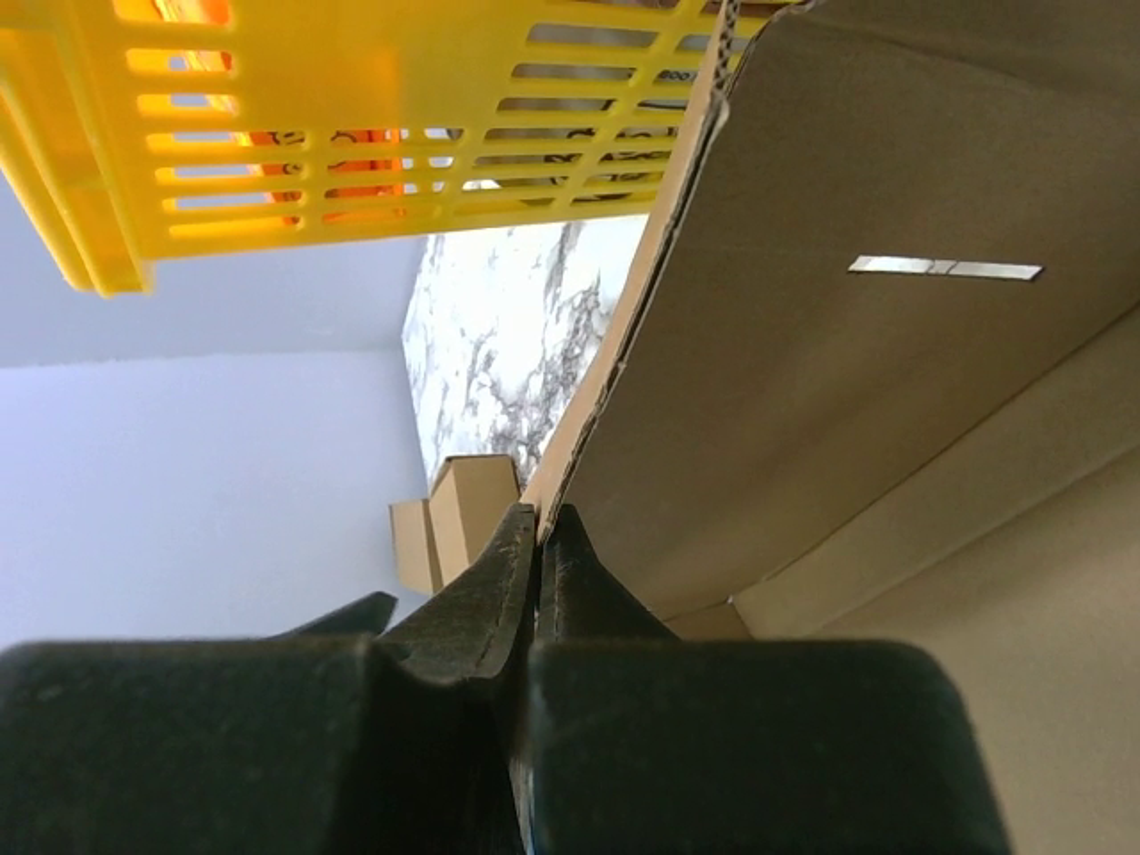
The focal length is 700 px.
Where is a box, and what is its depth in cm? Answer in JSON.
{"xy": [417, 561], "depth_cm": 69.2}
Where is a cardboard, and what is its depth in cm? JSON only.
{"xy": [777, 387], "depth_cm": 14.8}
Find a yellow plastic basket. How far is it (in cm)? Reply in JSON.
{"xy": [298, 123], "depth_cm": 20.2}
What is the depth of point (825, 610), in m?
0.257
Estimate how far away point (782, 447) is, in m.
0.175
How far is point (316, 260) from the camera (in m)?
0.765
